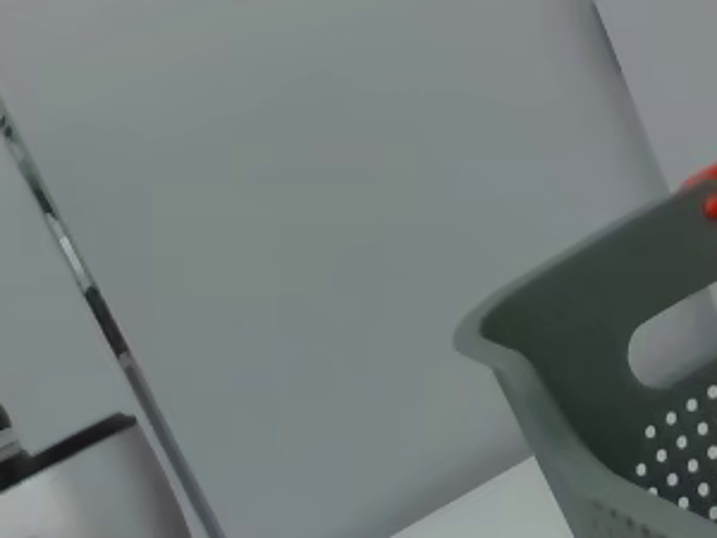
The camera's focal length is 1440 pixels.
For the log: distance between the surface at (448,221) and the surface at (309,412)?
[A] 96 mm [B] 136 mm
B

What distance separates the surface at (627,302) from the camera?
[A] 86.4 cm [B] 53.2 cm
B

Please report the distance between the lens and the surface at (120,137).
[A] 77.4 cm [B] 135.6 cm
A

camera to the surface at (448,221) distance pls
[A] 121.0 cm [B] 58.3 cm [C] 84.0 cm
C

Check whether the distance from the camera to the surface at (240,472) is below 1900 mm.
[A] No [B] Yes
B

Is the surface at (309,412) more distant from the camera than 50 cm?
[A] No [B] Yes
B

